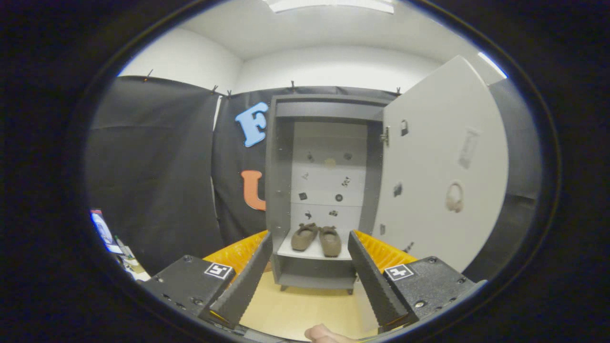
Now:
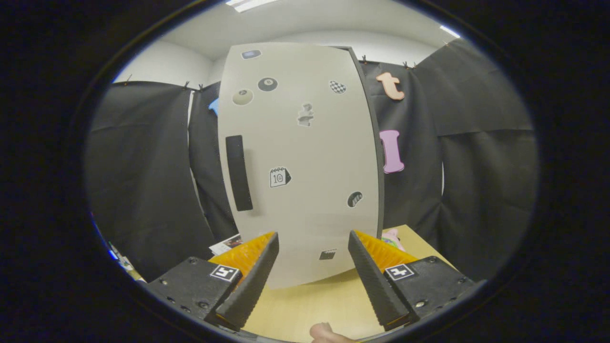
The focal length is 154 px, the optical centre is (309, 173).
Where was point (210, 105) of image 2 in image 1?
[237, 117]
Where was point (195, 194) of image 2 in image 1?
[211, 200]
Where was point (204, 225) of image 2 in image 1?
[215, 229]
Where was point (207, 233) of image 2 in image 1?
[216, 236]
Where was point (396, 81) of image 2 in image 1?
hidden
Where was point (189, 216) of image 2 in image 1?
[202, 220]
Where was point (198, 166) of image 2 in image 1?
[218, 175]
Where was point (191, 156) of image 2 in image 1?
[213, 163]
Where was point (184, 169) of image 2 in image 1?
[203, 176]
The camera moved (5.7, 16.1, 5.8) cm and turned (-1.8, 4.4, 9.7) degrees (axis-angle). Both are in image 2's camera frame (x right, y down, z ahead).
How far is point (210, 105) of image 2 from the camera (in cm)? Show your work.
In image 1: (237, 117)
Lens distortion: too large to triangulate
Depth by eye ≈ 84.0 cm
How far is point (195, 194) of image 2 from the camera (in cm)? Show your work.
In image 1: (211, 200)
Lens distortion: too large to triangulate
Depth by eye ≈ 88.2 cm
